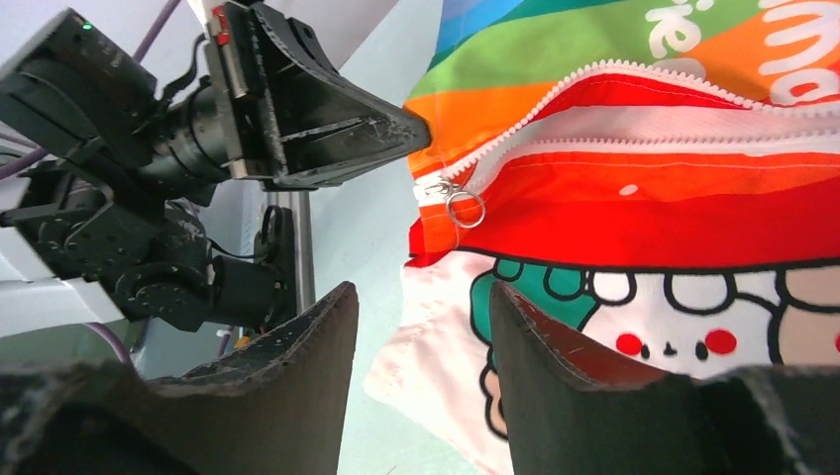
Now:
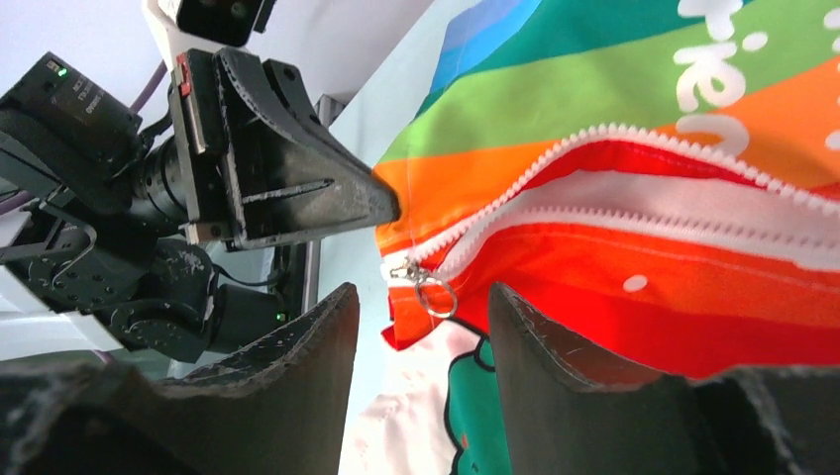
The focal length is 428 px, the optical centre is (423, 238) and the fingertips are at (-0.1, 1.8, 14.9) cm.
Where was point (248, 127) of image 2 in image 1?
[279, 75]
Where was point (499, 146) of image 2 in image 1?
[512, 85]
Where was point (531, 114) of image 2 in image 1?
[537, 59]
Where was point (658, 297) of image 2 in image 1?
[648, 195]
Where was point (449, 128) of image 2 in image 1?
[470, 68]
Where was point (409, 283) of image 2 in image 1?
[440, 200]
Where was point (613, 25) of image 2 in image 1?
out of view
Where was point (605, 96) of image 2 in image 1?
[598, 43]
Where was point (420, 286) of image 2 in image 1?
[451, 201]
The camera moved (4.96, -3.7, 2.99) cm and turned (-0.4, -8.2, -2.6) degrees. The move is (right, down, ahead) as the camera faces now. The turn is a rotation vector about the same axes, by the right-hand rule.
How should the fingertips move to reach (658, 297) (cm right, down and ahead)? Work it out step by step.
Same point in image 1: (648, 195)
Lens distortion: small
Corrected for the turn = (648, 195) rotated by (0.4, 8.2, 2.6) degrees = (735, 201)
Parallax in y = 201 - 297 = -96 px
Pixels from centre = 201 - 238 = -37 px
Depth = (focal length * move down - pixels from centre * move ahead) / parallax = (428 * (-3.7) - (-37) * 2.99) / (-96) = (-1583.6 - (-110.63)) / (-96) = -1472.97 / (-96) = 15.3 cm
Right of the camera = (x - centre x) * depth / focal length = (658 - 423) * 15.3 / 428 = 8.4 cm
Down from the camera = (y - centre y) * depth / focal length = (297 - 238) * 15.3 / 428 = 2.1 cm
From the fingertips = (right, down, depth) - fingertips = (8.4, 2.1, 15.3) - (-0.1, 1.8, 14.9) = (8.5, 0.3, 0.4) cm
Would closing now pinch that exact spot? no
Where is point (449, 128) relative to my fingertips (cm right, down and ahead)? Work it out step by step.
Same point in image 1: (470, 68)
Lens distortion: small
Corrected for the turn = (470, 68) rotated by (0.4, 8.2, 2.6) degrees = (542, 64)
Parallax in x = 542 - 449 = 93 px
Pixels from centre = 542 - 423 = 119 px
Depth = (focal length * move right - pixels from centre * move ahead) / parallax = (428 * 4.96 - 119 * 2.99) / 93 = (2122.88 - 355.81) / 93 = 1767.07 / 93 = 19.0 cm
Right of the camera = (x - centre x) * depth / focal length = (449 - 423) * 19.0 / 428 = 1.2 cm
Down from the camera = (y - centre y) * depth / focal length = (128 - 238) * 19.0 / 428 = -4.9 cm
From the fingertips = (right, down, depth) - fingertips = (1.2, -4.9, 19.0) - (-0.1, 1.8, 14.9) = (1.3, -6.7, 4.1) cm
Would closing now pinch that exact spot? no
